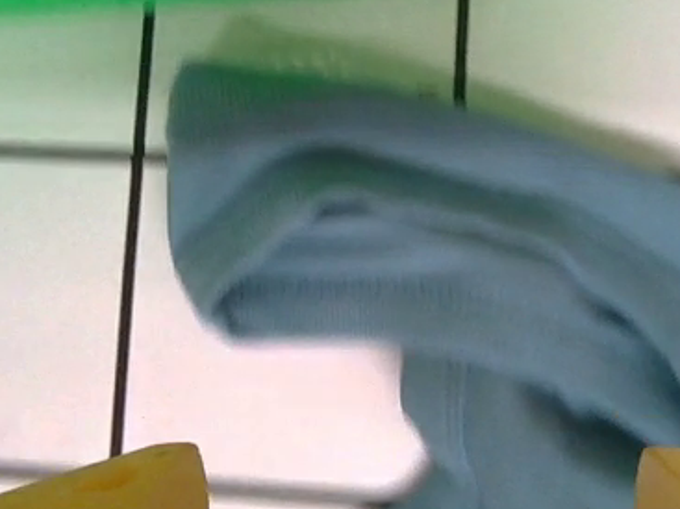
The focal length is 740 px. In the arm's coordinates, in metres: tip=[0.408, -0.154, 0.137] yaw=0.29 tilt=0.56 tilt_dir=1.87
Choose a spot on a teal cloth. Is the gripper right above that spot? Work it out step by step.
Teal cloth: pixel (586, 313)
Spot straight below the gripper: (419, 374)
Gap right in the image ≈ 0.046 m
Gap up in the image ≈ 0.018 m
Image right, in the arm's axes = (cos(yaw), sin(yaw)) = (cos(0.29), sin(0.29)) = (0.958, 0.286)
Image up, in the arm's axes = (-sin(yaw), cos(yaw)) = (-0.286, 0.958)
Move = gap right * image right + gap up * image up = 0.046 * (0.958, 0.286) + 0.018 * (-0.286, 0.958) = (0.039, 0.030) m
Goal = tip + move = (0.408, -0.154) + (0.039, 0.030) = (0.447, -0.124) m
Distance to move = sqrt(0.039^2 + 0.030^2) = 0.049 m
Lined up (within 0.02 m)? 0.049 >= 0.02, so no
